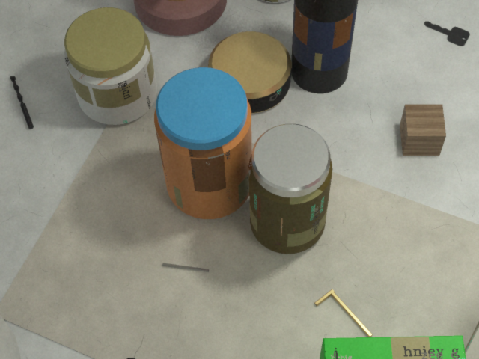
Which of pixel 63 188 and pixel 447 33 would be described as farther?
pixel 447 33

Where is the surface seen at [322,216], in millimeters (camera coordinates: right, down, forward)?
(75, 33, 810)

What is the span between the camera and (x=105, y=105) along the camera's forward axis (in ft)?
2.907

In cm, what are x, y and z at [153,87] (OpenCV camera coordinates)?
(-8.7, -9.4, 91.5)

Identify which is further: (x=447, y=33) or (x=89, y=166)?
(x=447, y=33)

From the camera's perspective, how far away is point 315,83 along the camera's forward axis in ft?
3.030

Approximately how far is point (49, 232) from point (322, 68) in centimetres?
31.2

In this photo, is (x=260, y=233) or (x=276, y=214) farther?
(x=260, y=233)

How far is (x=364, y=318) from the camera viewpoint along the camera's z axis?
32.11 inches

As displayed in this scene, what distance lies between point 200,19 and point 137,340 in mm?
353

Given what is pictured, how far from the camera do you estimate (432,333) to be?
80.7 centimetres

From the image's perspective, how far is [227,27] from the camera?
3.230 ft

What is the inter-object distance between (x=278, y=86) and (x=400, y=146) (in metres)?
0.136

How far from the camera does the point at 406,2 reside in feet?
3.267

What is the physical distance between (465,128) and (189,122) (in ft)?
1.030

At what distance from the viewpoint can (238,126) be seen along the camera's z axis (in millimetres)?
754

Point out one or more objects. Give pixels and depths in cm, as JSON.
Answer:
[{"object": "key", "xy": [452, 34], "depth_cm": 96.9}]

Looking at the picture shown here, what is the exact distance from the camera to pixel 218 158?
767 mm
